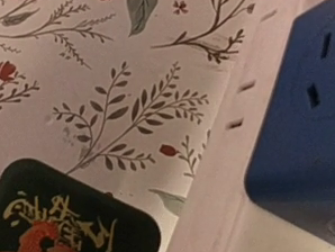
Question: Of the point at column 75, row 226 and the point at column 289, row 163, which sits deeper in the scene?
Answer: point at column 75, row 226

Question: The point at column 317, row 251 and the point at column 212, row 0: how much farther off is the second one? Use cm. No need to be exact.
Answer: 16

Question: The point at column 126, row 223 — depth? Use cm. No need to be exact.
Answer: 12

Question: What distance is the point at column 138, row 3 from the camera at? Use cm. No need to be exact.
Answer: 23

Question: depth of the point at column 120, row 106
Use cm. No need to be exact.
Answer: 21

